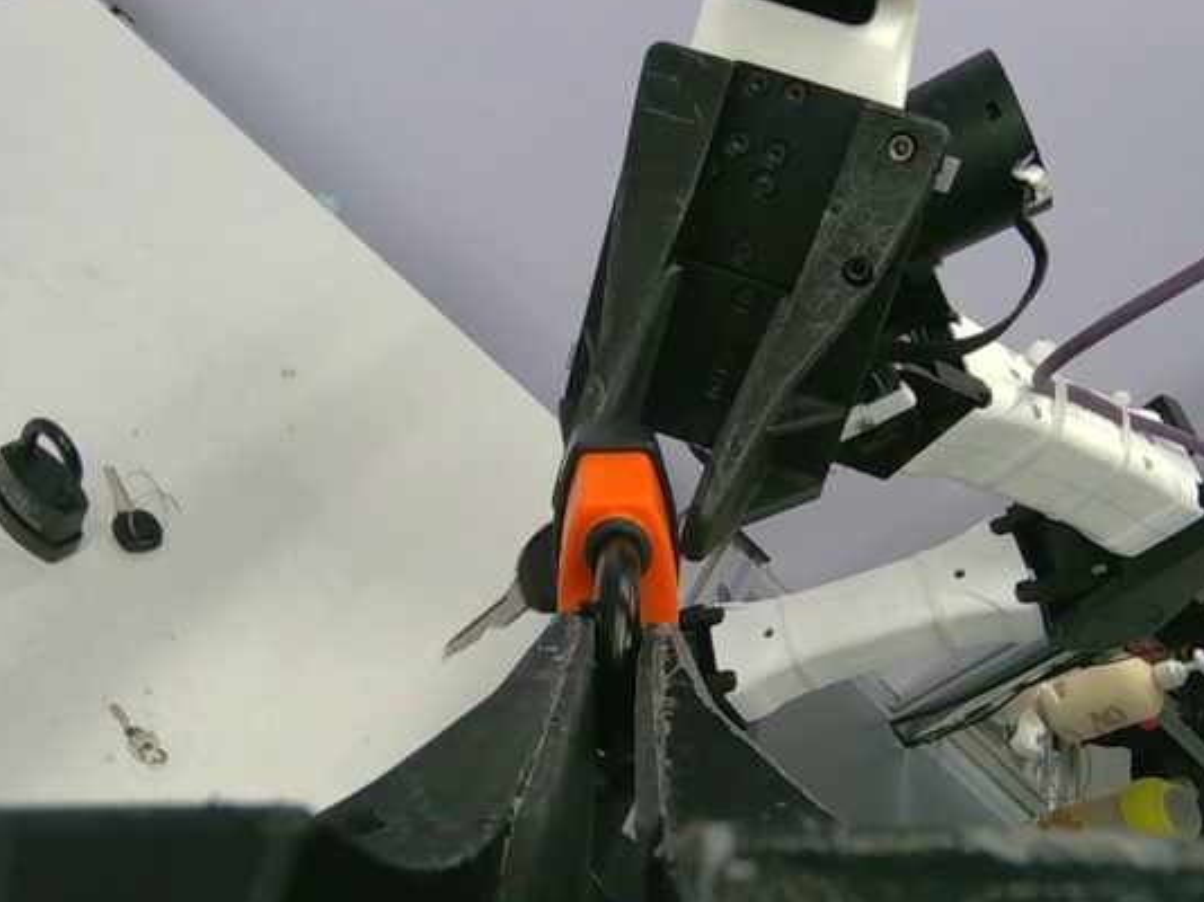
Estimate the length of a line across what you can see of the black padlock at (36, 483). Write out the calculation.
True size ≈ 5.8 cm
Endpoints: (2, 448), (81, 528)
Size in pixels = √((81 − 2)² + (528 − 448)²) = 112 px
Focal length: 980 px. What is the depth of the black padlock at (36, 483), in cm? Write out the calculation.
Depth = focal length × true size / size in pixels = 980 × 5.8 / 112 = 50.8 cm
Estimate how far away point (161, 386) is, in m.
0.66
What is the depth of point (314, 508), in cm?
68.3
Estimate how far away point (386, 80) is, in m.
0.83
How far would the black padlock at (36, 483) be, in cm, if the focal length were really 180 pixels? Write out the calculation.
Depth = focal length × true size / size in pixels = 180 × 5.8 / 112 = 9.3 cm
